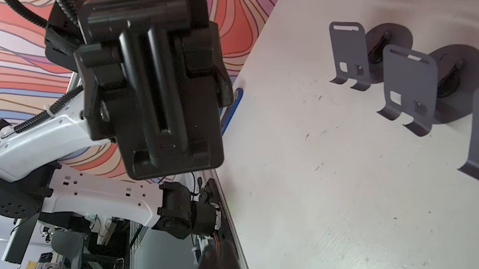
how far left-right is the hinged arm folded flat at pixel (152, 86) relative to the hand
I need it in cm. -> left by 3.9
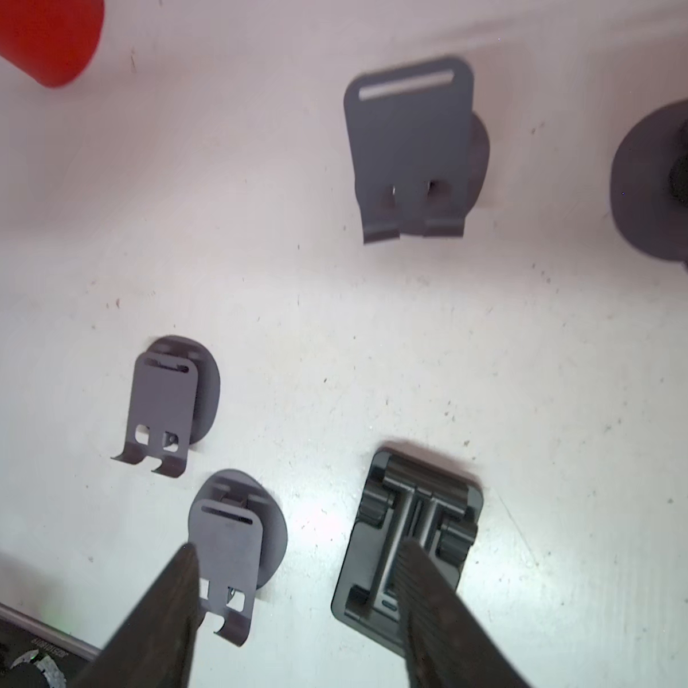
how far left-right is the folded grey stand at pixel (235, 537) relative to the hand
I need it in cm. -> left by 5.0
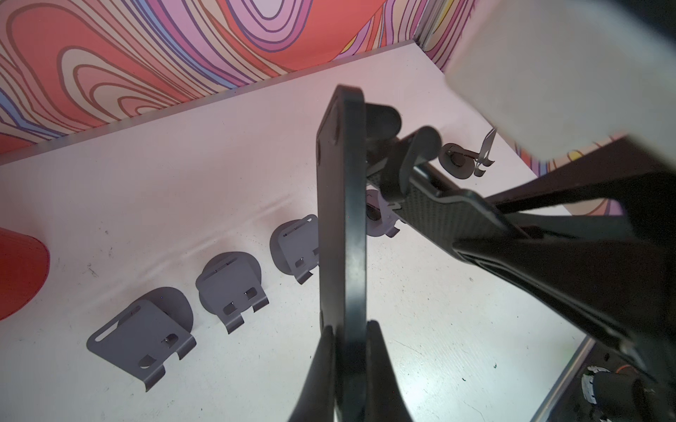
how far left-right is the phone stand at pixel (342, 218) relative to the hand
I need it in cm. -> right by 0.1
